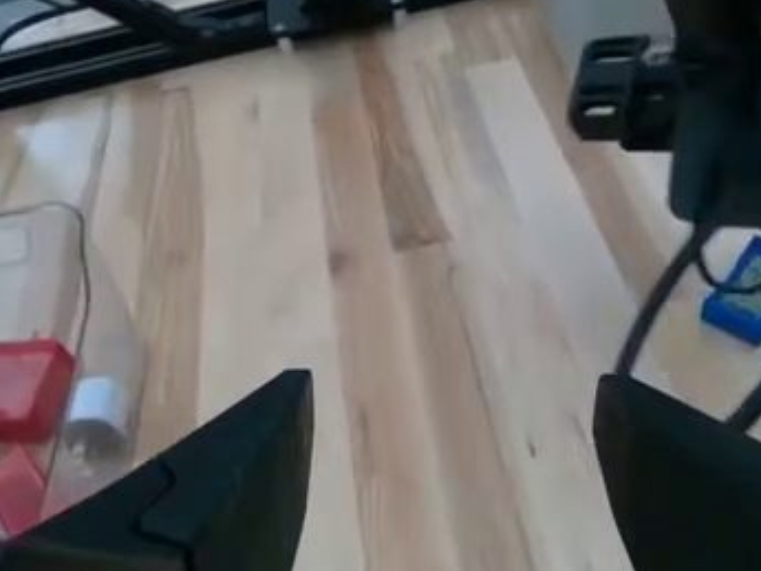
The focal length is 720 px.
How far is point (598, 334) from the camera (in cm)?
40.7
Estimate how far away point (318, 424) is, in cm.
39.9
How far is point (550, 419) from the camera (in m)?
0.38
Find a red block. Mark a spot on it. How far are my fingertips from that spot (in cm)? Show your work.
Where the fingertips would meet: pixel (458, 403), depth ≈ 10.9 cm
Red block: pixel (14, 408), depth ≈ 40.3 cm
Ahead = object depth - fingertip depth = 40.3 - 10.9 = 29.4 cm
Right of the fingertips ≈ -22.3 cm
Down from the fingertips ≈ 5.4 cm
Straight-line distance = sqrt(ahead^2 + right^2 + down^2) = sqrt(29.4^2 + (-22.3)^2 + 5.4^2) = 37.3 cm
